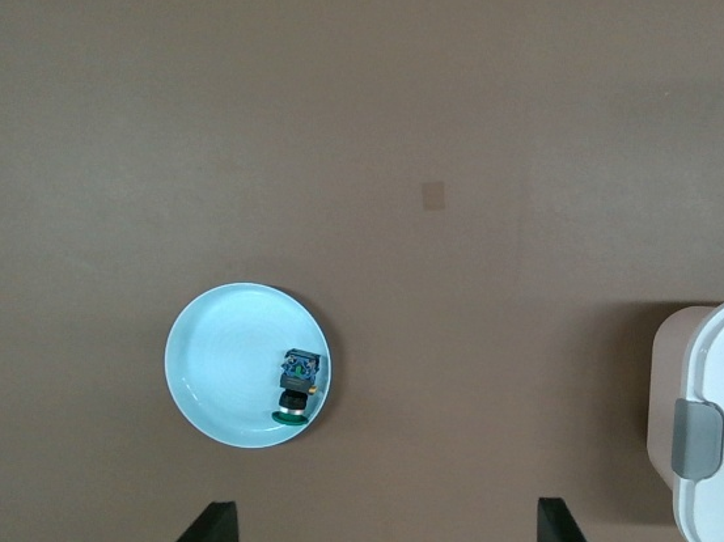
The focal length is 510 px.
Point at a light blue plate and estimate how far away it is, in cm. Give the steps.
Position in the image: (231, 338)
Edges: (248, 283), (248, 447)
Size in pixels = 447 - 283 = 164 px
Actual size ≈ 18.2 cm
Depth = focal length · actual size / size in pixels = 510 · 18.2 / 164 = 56.6 cm
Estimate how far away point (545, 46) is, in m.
0.52
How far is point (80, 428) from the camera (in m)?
0.59
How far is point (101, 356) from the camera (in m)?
0.58
